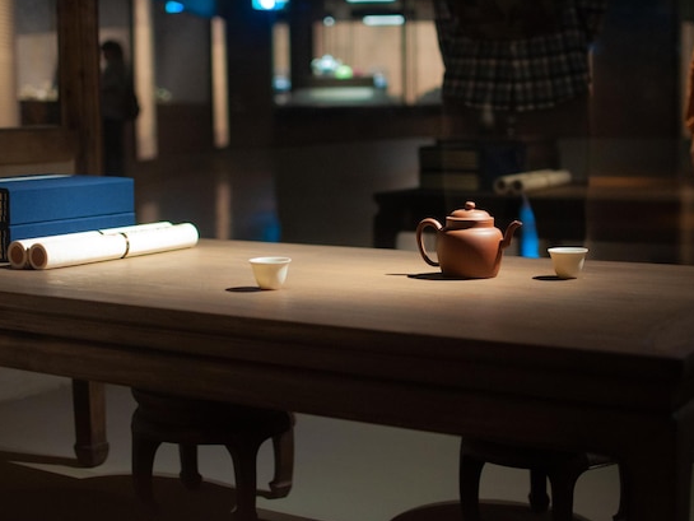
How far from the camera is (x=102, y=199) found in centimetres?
257

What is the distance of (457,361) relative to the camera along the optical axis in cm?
151

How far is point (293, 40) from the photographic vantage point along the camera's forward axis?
13.2ft

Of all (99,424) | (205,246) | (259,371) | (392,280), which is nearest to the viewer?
(259,371)

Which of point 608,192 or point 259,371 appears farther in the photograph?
point 608,192

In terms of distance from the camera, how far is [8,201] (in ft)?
7.72

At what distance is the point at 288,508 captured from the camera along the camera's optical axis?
8.80ft

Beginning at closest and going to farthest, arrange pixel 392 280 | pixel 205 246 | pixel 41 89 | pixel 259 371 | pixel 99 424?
1. pixel 259 371
2. pixel 392 280
3. pixel 205 246
4. pixel 99 424
5. pixel 41 89

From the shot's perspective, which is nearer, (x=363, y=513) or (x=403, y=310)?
(x=403, y=310)

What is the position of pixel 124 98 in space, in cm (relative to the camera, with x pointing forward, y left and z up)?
(425, 81, 59)

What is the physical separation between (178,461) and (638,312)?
171 cm

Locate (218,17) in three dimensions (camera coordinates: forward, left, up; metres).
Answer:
(4.28, 0.47, 0.89)

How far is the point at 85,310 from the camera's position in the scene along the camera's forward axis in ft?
6.00

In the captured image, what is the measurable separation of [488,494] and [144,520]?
2.62 feet

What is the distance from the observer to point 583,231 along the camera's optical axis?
11.3 feet

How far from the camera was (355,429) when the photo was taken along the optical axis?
3347 mm

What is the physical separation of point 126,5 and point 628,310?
293 centimetres

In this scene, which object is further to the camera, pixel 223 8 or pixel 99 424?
pixel 223 8

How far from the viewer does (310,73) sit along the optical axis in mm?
3967

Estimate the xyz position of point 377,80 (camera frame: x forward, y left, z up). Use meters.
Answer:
(3.82, -0.10, 0.59)

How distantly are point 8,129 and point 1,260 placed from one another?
1.23m

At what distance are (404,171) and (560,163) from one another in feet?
1.78

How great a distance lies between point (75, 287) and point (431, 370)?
71cm
